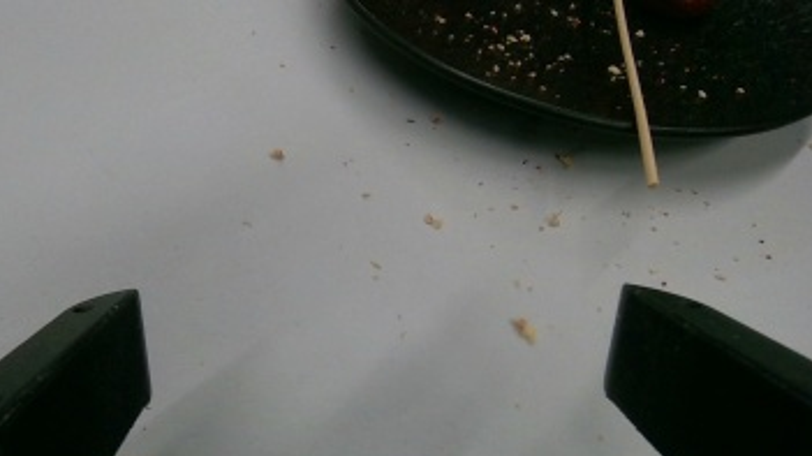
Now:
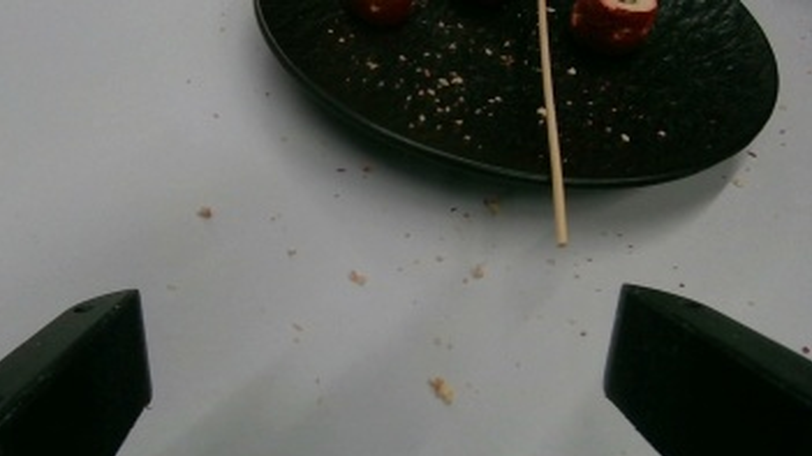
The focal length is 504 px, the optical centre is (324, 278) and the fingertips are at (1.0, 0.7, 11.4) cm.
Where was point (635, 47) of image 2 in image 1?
[703, 11]
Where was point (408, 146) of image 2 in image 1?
[485, 89]
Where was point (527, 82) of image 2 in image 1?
[594, 42]
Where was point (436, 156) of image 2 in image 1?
[514, 99]
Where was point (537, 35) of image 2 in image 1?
out of view
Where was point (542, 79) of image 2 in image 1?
[618, 36]
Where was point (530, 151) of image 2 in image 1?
[607, 104]
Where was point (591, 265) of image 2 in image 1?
[667, 219]
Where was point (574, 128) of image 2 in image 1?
[647, 85]
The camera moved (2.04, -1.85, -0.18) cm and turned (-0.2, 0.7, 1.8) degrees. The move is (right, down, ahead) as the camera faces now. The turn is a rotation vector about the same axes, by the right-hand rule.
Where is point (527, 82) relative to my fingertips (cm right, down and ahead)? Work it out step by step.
Same point in image 1: (594, 42)
Lens distortion: small
Without the rotation = (594, 42) rotated by (0.2, -0.7, -1.8) degrees = (579, 33)
Parallax in x = 579 − 527 = 52 px
Pixels from centre = 579 − 324 = 255 px
Depth = (focal length × move right − pixels from centre × move ahead) ÷ parallax = (504 × 2.04 − 255 × (-0.18)) ÷ 52 = (1028.16 − (-45.9)) ÷ 52 = 1074.06 ÷ 52 = 20.7 cm
Right of the camera = (x − centre x) × depth ÷ focal length = (527 − 324) × 20.7 ÷ 504 = 8.3 cm
Down from the camera = (y − centre y) × depth ÷ focal length = (82 − 278) × 20.7 ÷ 504 = -8.0 cm
Offset = (right, down, depth) − fingertips = (8.3, -8.0, 20.7) − (1.0, 0.7, 11.4) = (7.3, -8.7, 9.3) cm
Would closing now pinch that exact spot? no
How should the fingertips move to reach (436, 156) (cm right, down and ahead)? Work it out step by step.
Same point in image 1: (514, 99)
Lens distortion: small
Without the rotation = (514, 99) rotated by (0.2, -0.7, -1.8) degrees = (502, 92)
Parallax in x = 502 − 436 = 66 px
Pixels from centre = 502 − 324 = 178 px
Depth = (focal length × move right − pixels from centre × move ahead) ÷ parallax = (504 × 2.04 − 178 × (-0.18)) ÷ 66 = (1028.16 − (-32.04)) ÷ 66 = 1060.2 ÷ 66 = 16.1 cm
Right of the camera = (x − centre x) × depth ÷ focal length = (436 − 324) × 16.1 ÷ 504 = 3.6 cm
Down from the camera = (y − centre y) × depth ÷ focal length = (156 − 278) × 16.1 ÷ 504 = -3.9 cm
Offset = (right, down, depth) − fingertips = (3.6, -3.9, 16.1) − (1.0, 0.7, 11.4) = (2.6, -4.6, 4.7) cm
Would closing now pinch that exact spot? no
